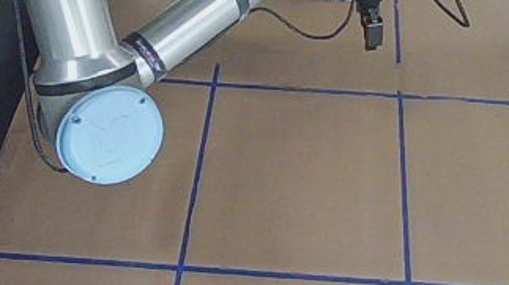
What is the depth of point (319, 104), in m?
1.224
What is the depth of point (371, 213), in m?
1.084
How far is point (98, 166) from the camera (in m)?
0.642
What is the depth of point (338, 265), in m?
1.027
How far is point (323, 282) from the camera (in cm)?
100.8
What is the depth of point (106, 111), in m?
0.627
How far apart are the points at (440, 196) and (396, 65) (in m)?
0.324
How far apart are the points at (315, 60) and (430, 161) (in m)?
0.340
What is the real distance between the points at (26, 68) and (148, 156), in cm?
16.4
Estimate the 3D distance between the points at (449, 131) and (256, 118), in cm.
39.8
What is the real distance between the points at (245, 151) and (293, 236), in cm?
20.2
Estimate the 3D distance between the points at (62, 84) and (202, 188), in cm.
52.9
